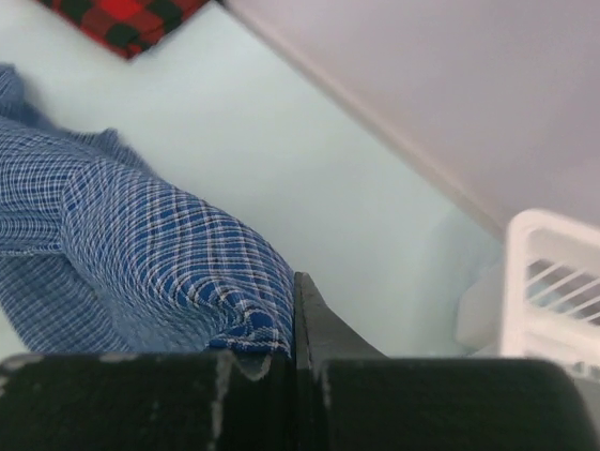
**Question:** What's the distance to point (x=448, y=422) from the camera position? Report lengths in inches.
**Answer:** about 1.2 in

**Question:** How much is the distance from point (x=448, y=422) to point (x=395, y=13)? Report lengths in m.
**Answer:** about 0.480 m

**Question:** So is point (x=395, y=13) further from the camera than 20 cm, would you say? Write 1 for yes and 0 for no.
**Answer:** 1

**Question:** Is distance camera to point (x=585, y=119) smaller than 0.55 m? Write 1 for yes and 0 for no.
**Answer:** 1

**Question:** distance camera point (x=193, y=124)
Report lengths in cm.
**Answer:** about 50.0 cm

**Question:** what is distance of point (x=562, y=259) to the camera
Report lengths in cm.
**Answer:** about 35.0 cm

